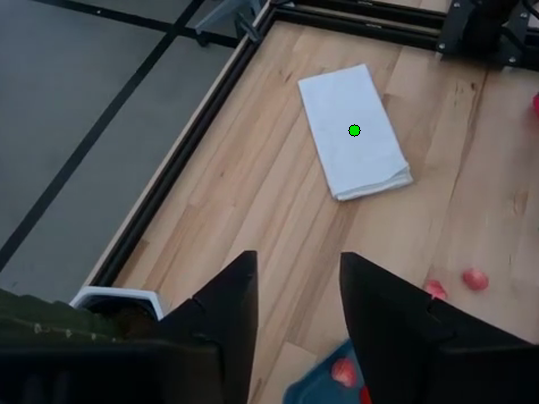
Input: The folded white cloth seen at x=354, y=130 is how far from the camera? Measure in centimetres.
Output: The depth is 56.7 cm.
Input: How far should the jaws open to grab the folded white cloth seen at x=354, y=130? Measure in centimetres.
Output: It's about 12.0 cm across.
